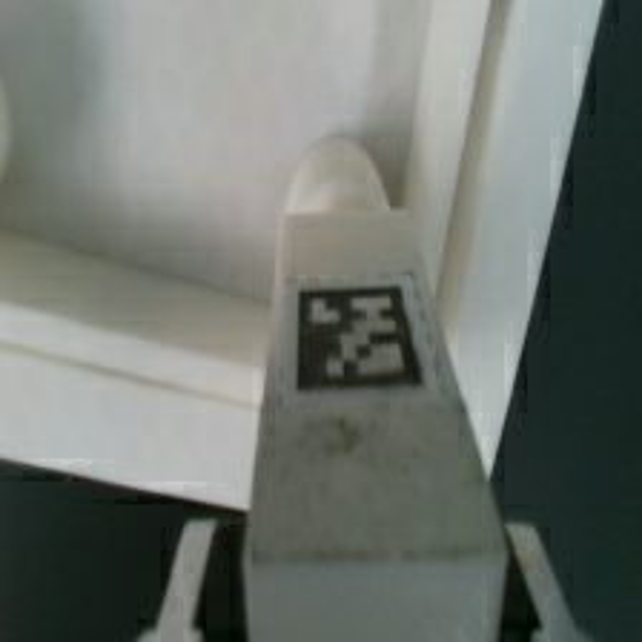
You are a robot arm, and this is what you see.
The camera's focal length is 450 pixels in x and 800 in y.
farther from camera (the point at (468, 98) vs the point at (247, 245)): The point at (247, 245)
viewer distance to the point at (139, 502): 16.8 cm
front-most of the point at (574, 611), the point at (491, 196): The point at (491, 196)
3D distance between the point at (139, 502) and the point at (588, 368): 16.8 cm
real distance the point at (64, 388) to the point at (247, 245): 5.7 cm
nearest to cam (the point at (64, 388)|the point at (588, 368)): The point at (64, 388)
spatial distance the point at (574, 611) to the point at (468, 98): 15.0 cm
